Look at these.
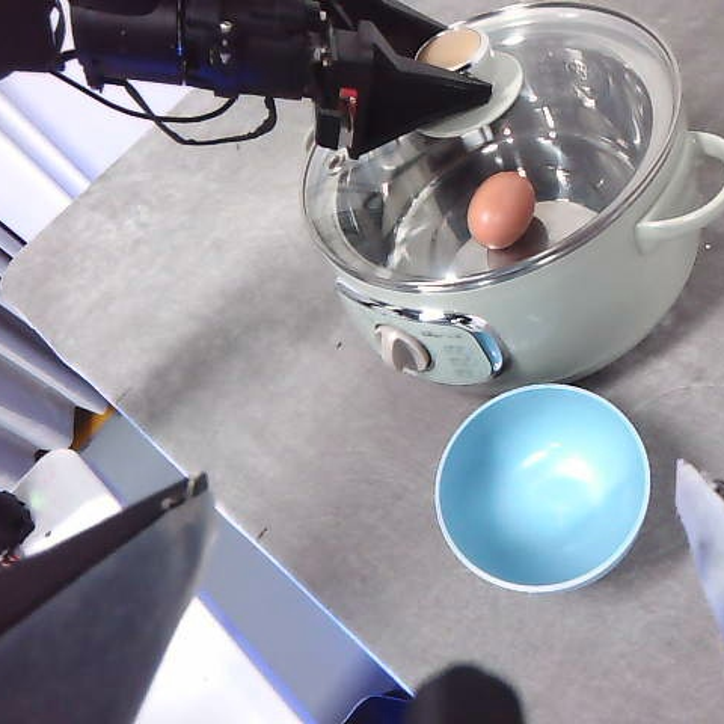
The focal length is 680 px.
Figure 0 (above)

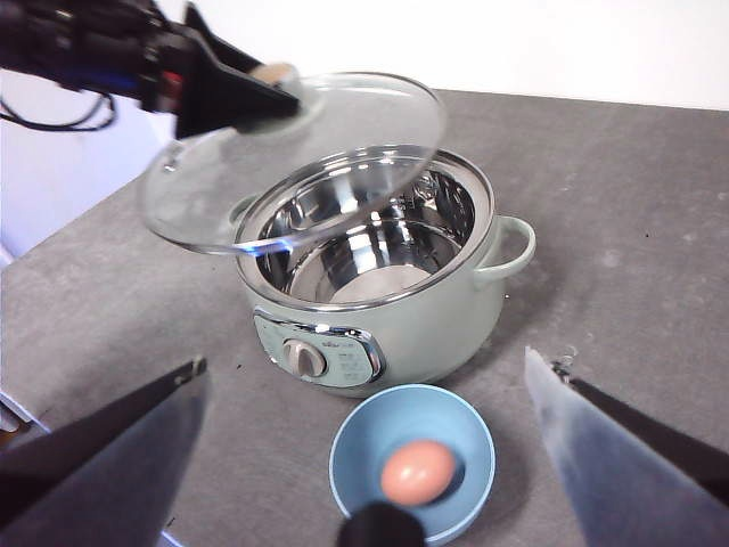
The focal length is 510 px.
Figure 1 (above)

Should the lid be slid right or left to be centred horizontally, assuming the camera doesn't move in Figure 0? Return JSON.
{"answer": "left"}
